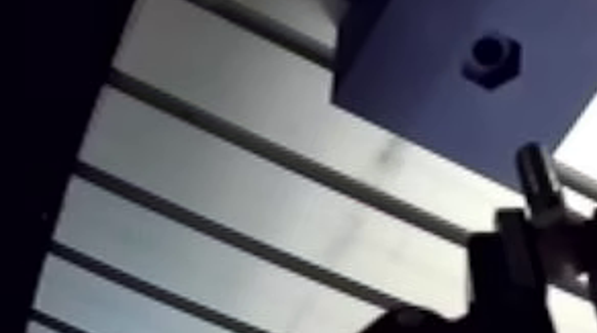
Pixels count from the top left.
**Guess how far the spot at pixel (301, 188) is from the lens.**
34.8 cm

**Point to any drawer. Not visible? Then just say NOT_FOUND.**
NOT_FOUND

**Where in the image can you see a bolt? Not visible? Then just say NOT_FOUND.**
(534, 166)

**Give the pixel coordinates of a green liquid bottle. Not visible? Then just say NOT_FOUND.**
NOT_FOUND

